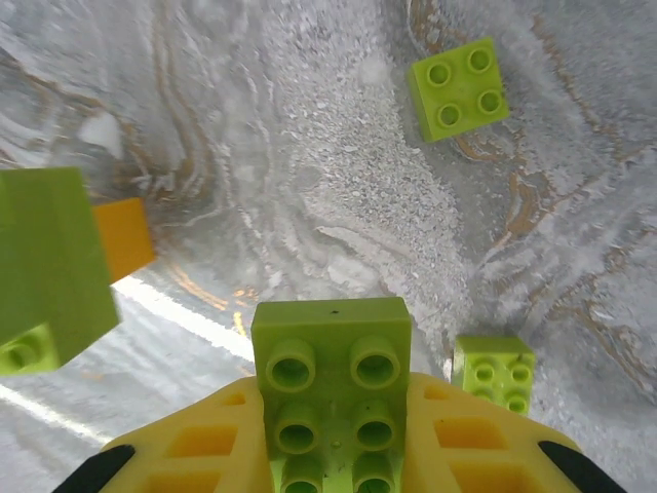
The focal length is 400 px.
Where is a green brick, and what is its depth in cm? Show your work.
Position in the image: (51, 249)
Edge pixels: (59, 168), (59, 365)
Size in pixels = 365 - 168 = 197 px
Real size: about 6.5 cm
Depth = focal length * real size / size in pixels = 400 * 6.5 / 197 = 13.2 cm
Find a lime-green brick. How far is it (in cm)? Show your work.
Position in the image: (457, 91)
Edge pixels: (447, 51), (468, 129)
Size in pixels = sqrt((468 - 447)^2 + (129 - 51)^2) = 81 px
Real size: about 3.1 cm
Depth = focal length * real size / size in pixels = 400 * 3.1 / 81 = 15.3 cm
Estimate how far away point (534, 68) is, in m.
0.171
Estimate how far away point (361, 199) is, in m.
0.187
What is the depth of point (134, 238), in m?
0.183
